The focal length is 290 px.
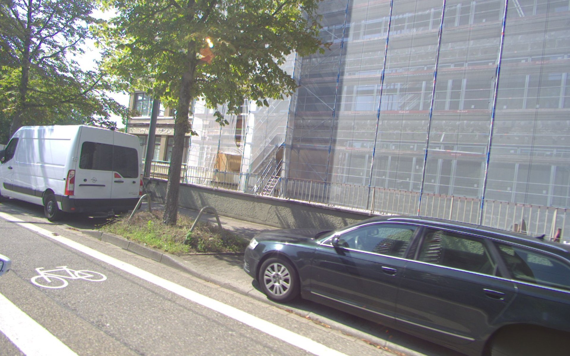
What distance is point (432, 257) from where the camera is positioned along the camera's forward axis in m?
4.11

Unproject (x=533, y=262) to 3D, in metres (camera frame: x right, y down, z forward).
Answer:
(2.57, 0.77, 3.05)

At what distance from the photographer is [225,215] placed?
1109cm

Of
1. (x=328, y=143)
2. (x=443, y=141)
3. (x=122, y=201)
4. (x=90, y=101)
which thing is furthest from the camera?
(x=328, y=143)

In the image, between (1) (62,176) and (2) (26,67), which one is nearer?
(1) (62,176)

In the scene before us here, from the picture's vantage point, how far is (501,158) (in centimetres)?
1310

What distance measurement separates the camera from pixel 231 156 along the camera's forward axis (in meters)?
23.2

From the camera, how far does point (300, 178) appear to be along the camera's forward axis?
1802 centimetres

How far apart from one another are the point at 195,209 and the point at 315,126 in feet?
34.8

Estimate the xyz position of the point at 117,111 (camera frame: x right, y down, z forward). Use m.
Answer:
(-7.27, -3.07, 12.61)

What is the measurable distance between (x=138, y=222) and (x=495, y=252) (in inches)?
261

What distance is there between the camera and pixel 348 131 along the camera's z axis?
1839 cm

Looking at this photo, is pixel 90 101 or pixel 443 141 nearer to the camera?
pixel 90 101

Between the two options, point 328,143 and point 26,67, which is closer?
point 26,67

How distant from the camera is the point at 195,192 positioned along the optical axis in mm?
11905

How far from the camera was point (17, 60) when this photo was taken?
11.1 meters

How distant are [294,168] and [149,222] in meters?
14.1

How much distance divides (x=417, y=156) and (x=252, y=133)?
9917 mm

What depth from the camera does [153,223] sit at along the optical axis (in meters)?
6.49

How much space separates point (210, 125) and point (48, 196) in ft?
56.8

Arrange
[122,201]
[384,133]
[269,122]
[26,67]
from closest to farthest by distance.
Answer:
[122,201]
[26,67]
[384,133]
[269,122]

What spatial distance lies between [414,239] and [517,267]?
3.42 ft

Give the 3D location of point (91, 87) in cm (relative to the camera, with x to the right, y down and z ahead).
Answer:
(-839, -407, 1263)
